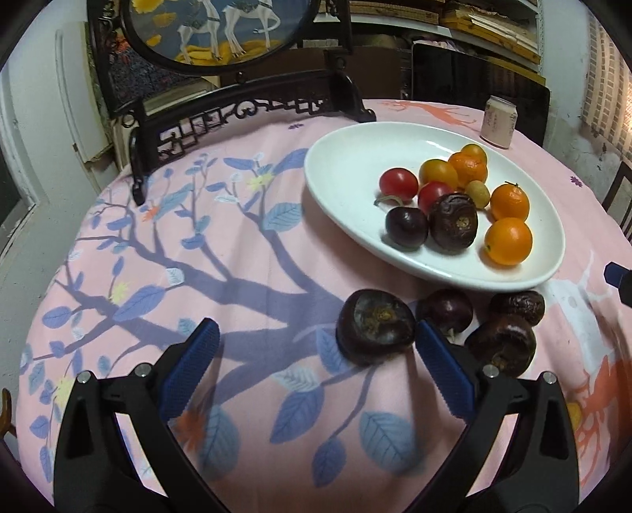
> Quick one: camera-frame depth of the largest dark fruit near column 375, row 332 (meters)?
0.110
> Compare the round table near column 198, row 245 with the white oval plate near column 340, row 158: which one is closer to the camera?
round table
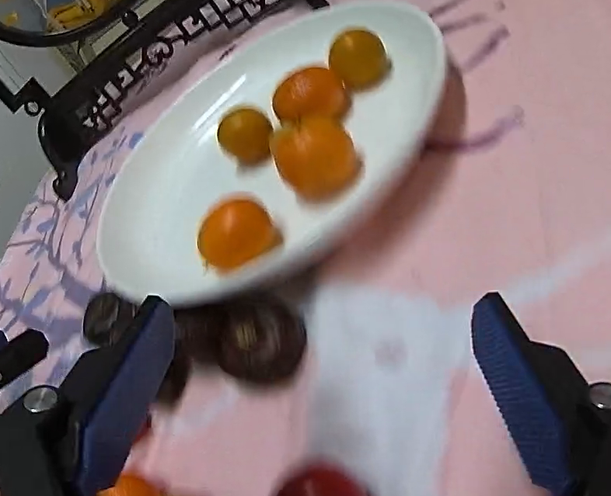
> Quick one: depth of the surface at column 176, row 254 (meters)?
0.293
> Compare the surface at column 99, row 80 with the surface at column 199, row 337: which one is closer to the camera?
surface at column 199, row 337
